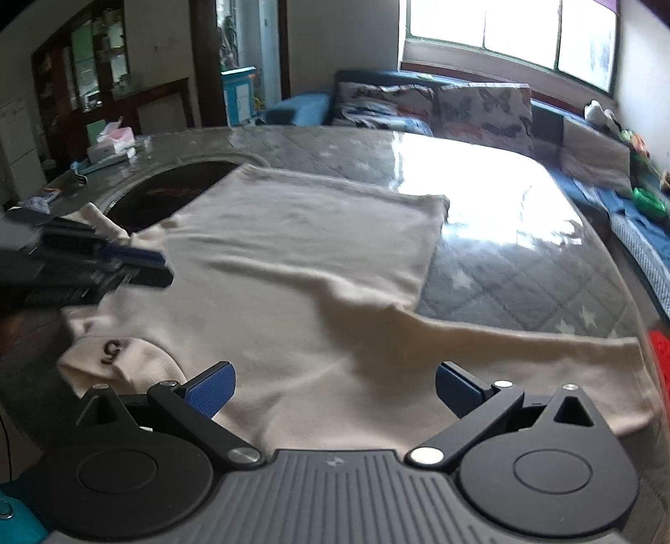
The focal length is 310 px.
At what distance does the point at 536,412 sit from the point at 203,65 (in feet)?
9.12

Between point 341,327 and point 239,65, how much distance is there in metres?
4.42

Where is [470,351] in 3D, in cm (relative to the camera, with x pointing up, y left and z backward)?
(-3.9, -8.5, -18.3)

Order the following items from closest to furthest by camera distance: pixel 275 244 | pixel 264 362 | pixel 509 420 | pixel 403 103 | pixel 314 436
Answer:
pixel 509 420 → pixel 314 436 → pixel 264 362 → pixel 275 244 → pixel 403 103

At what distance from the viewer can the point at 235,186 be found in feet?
1.19

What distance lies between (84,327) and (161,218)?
18.6 centimetres

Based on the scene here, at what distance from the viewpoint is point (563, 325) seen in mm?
200

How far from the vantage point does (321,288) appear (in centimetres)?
22.4

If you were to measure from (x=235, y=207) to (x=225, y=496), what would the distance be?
319 millimetres

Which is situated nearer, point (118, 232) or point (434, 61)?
point (118, 232)

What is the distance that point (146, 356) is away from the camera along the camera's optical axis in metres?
0.17

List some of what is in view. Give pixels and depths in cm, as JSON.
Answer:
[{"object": "tissue box", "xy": [109, 145], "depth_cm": 52.5}, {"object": "table", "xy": [503, 272], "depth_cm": 24.7}]

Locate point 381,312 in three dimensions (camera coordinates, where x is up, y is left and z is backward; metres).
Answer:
(-0.015, -0.028, -0.196)

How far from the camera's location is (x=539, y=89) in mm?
1763

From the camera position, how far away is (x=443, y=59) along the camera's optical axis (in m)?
1.89

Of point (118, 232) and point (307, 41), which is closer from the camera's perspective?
point (118, 232)

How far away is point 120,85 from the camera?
66.58 inches

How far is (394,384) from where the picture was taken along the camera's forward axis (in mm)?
170
